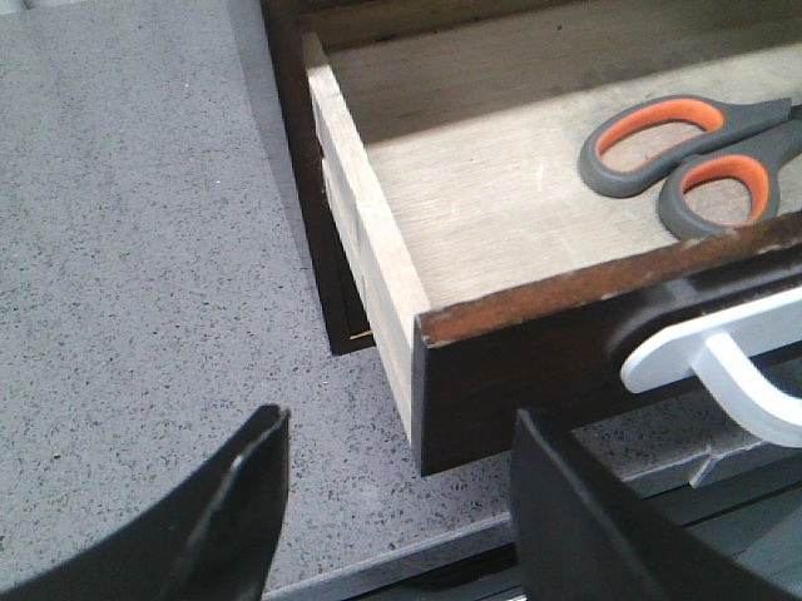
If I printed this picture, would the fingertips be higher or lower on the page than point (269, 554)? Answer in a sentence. In the picture, the fingertips appear higher than point (269, 554).
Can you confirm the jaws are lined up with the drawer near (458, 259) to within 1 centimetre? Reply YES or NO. NO
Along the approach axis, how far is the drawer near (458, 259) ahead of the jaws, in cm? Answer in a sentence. The forward distance from the fingertips along the gripper's pointing direction to the drawer near (458, 259) is 13.8 centimetres.
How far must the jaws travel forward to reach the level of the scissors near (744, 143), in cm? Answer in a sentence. The approach depth from the fingertips to the scissors near (744, 143) is about 17.1 centimetres.
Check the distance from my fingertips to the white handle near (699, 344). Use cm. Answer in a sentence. The white handle near (699, 344) is located 9.2 centimetres from the end effector's fingertips.
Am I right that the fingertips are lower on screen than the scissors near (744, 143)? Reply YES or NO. YES.
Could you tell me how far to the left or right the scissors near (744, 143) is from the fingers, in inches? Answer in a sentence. The sideways correction needed to align the end effector with the scissors near (744, 143) is 5.9 inches to the right.
